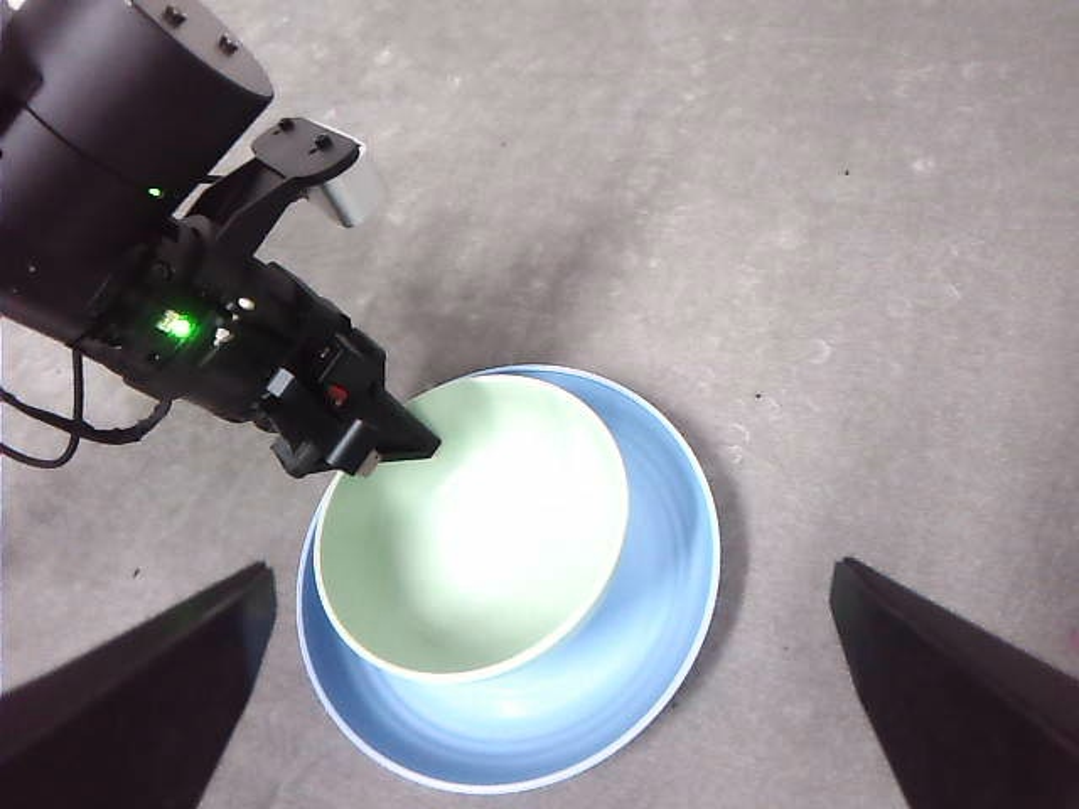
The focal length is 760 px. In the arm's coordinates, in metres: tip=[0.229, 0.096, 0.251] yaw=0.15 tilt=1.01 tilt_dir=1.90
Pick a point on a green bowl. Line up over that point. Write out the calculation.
Green bowl: at (462, 560)
Where the gripper would land: (710, 797)
Offset right in the picture ≈ -0.101 m
Offset up in the picture ≈ 0.099 m
Picture right, in the arm's axes = (cos(yaw), sin(yaw)) = (cos(0.15), sin(0.15)) = (0.989, 0.149)
Picture up, in the arm's axes = (-sin(yaw), cos(yaw)) = (-0.149, 0.989)
Move = offset right · picture right + offset up · picture up = -0.101 · (0.989, 0.149) + 0.099 · (-0.149, 0.989) = (-0.115, 0.083) m
New position = tip + move = (0.229, 0.096) + (-0.115, 0.083) = (0.114, 0.179) m
Distance to move = √((-0.115)² + 0.083²) = 0.142 m
Lined up before the move (within 0.02 m)? 0.142 ≥ 0.02, so no
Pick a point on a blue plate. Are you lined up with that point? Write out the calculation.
Blue plate: at (526, 728)
Where the gripper would land: (710, 797)
Offset right in the picture ≈ -0.074 m
Offset up in the picture ≈ 0.027 m
Picture right, in the arm's axes = (cos(yaw), sin(yaw)) = (cos(0.15), sin(0.15)) = (0.989, 0.149)
Picture up, in the arm's axes = (-sin(yaw), cos(yaw)) = (-0.149, 0.989)
Move = offset right · picture right + offset up · picture up = -0.074 · (0.989, 0.149) + 0.027 · (-0.149, 0.989) = (-0.077, 0.016) m
New position = tip + move = (0.229, 0.096) + (-0.077, 0.016) = (0.152, 0.112) m
Distance to move = √((-0.077)² + 0.016²) = 0.079 m
Lined up (within 0.02 m)? 0.079 ≥ 0.02, so no
